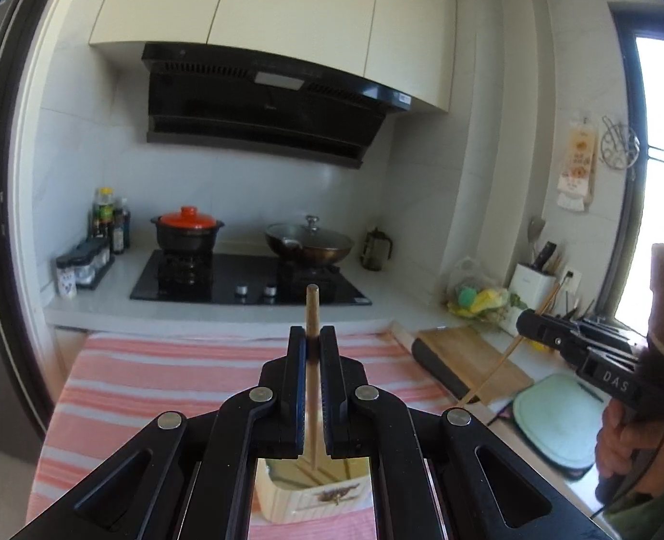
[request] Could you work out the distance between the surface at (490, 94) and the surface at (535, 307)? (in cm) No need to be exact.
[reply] 79 centimetres.
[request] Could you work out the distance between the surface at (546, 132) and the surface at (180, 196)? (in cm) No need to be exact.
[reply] 145 centimetres.
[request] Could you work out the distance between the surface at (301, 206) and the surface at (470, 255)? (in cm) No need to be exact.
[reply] 73 centimetres.
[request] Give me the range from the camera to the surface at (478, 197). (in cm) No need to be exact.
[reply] 99 centimetres.
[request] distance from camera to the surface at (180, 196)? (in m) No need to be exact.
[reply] 1.05 metres.
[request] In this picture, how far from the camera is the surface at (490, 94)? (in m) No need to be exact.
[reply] 0.86 metres.
